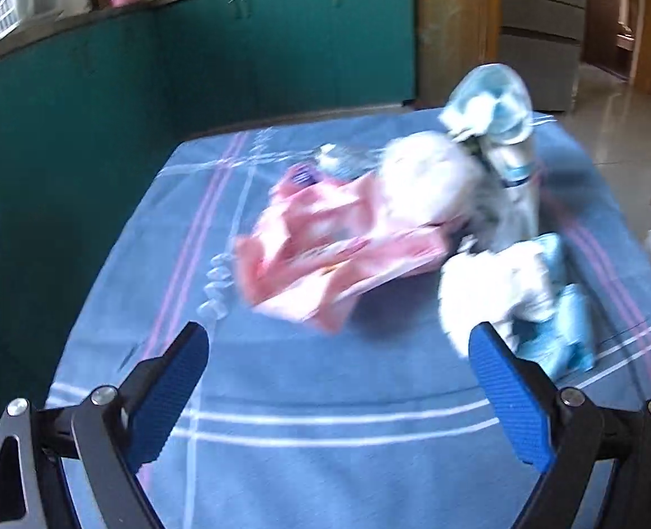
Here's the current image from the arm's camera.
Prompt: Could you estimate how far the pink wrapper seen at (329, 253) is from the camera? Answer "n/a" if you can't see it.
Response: Approx. 21.0 centimetres.

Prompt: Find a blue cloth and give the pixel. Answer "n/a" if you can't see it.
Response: (329, 460)

